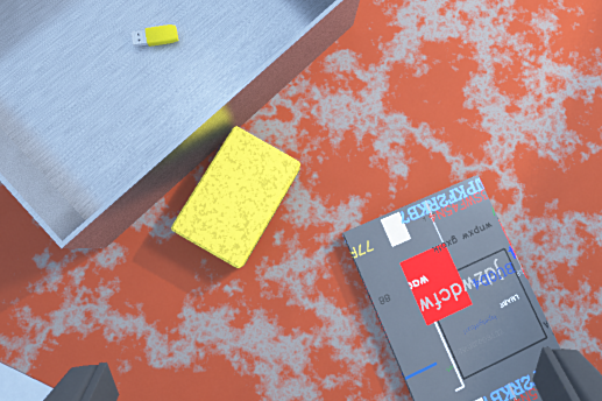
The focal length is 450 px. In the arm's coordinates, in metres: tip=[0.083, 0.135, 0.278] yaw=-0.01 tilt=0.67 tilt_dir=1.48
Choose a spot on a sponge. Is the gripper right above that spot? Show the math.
Sponge: pixel (236, 197)
Going straight down, the gripper lands at: (302, 284)
Offset right in the picture ≈ -0.051 m
Offset up in the picture ≈ 0.069 m
Picture right, in the arm's axes = (cos(yaw), sin(yaw)) = (cos(-0.01), sin(-0.01)) = (1.000, -0.010)
Picture up, in the arm's axes = (-sin(yaw), cos(yaw)) = (0.010, 1.000)
Move = offset right * picture right + offset up * picture up = -0.051 * (1.000, -0.010) + 0.069 * (0.010, 1.000) = (-0.050, 0.070) m
Target = tip + move = (0.083, 0.135) + (-0.050, 0.070) = (0.033, 0.205) m
Length of the move = sqrt((-0.050)^2 + 0.070^2) = 0.086 m
Lined up (within 0.02 m)? 0.086 >= 0.02, so no
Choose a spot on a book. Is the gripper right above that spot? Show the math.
Book: pixel (454, 311)
Going straight down, the gripper lands at: (302, 284)
Offset right in the picture ≈ 0.122 m
Offset up in the picture ≈ -0.025 m
Picture right, in the arm's axes = (cos(yaw), sin(yaw)) = (cos(-0.01), sin(-0.01)) = (1.000, -0.010)
Picture up, in the arm's axes = (-sin(yaw), cos(yaw)) = (0.010, 1.000)
Move = offset right * picture right + offset up * picture up = 0.122 * (1.000, -0.010) + (-0.025) * (0.010, 1.000) = (0.122, -0.026) m
Target = tip + move = (0.083, 0.135) + (0.122, -0.026) = (0.205, 0.109) m
Length of the move = sqrt(0.122^2 + (-0.026)^2) = 0.125 m
Lined up (within 0.02 m)? 0.125 >= 0.02, so no
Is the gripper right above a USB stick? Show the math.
USB stick: pixel (155, 35)
Going straight down, the gripper lands at: (302, 284)
Offset right in the picture ≈ -0.122 m
Offset up in the picture ≈ 0.213 m
Picture right, in the arm's axes = (cos(yaw), sin(yaw)) = (cos(-0.01), sin(-0.01)) = (1.000, -0.010)
Picture up, in the arm's axes = (-sin(yaw), cos(yaw)) = (0.010, 1.000)
Move = offset right * picture right + offset up * picture up = -0.122 * (1.000, -0.010) + 0.213 * (0.010, 1.000) = (-0.120, 0.214) m
Target = tip + move = (0.083, 0.135) + (-0.120, 0.214) = (-0.037, 0.349) m
Length of the move = sqrt((-0.120)^2 + 0.214^2) = 0.245 m
Lined up (within 0.02 m)? 0.245 >= 0.02, so no
